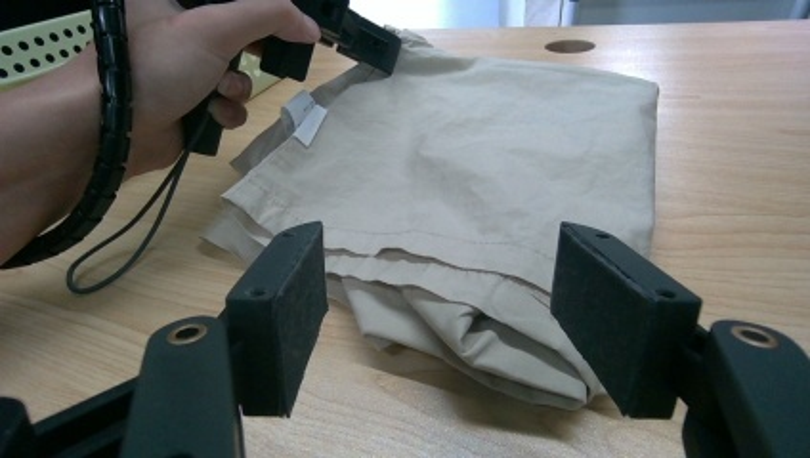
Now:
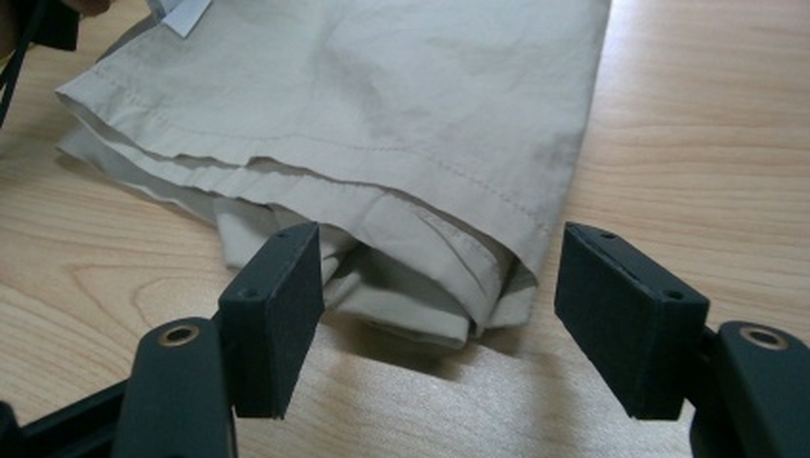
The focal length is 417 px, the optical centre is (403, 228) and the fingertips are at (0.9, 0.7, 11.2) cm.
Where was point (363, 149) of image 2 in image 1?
[477, 243]
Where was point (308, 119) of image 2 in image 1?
[420, 216]
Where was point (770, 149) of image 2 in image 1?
out of view
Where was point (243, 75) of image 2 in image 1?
[353, 177]
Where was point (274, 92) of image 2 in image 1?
[385, 192]
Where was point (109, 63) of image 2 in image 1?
[257, 172]
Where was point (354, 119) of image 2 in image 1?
[460, 217]
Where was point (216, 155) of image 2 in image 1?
[348, 247]
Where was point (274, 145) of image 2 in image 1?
[397, 239]
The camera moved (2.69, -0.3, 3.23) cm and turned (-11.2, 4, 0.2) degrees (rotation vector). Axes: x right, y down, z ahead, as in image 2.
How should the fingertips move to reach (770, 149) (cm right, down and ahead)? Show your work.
Match in image 1: out of view, so can't triangulate
Depth ≈ 16.0 cm
Right of the camera = (x − centre x) × depth / focal length = (770 − 403) × 16.0 / 417 = 14.1 cm
Down from the camera = (y − centre y) × depth / focal length = (149 − 228) × 16.0 / 417 = -3.0 cm
From the fingertips = (right, down, depth) − fingertips = (14.1, -3.0, 16.0) − (0.9, 0.7, 11.2) = (13.2, -3.7, 4.8) cm
Would closing now pinch that exact spot? no
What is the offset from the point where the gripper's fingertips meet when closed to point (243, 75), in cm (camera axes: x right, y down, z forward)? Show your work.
Match in image 1: (353, 177)
Lens distortion: small
With the camera's turn undone = (353, 177) rotated by (11.2, -4, -0.2) degrees = (320, 90)
Disparity in x = 320 − 243 = 77 px
Pixels from centre = 320 − 403 = -83 px
Depth = (focal length × move right − pixels from centre × move ahead) / disparity = (417 × 2.69 − (-83) × 3.23) / 77 = (1121.73 − (-268.09)) / 77 = 1389.82 / 77 = 18.0 cm
Right of the camera = (x − centre x) × depth / focal length = (243 − 403) × 18.0 / 417 = -6.9 cm
Down from the camera = (y − centre y) × depth / focal length = (75 − 228) × 18.0 / 417 = -6.6 cm
From the fingertips = (right, down, depth) − fingertips = (-6.9, -6.6, 18.0) − (0.9, 0.7, 11.2) = (-7.8, -7.3, 6.8) cm
Would closing now pinch that exact spot? no
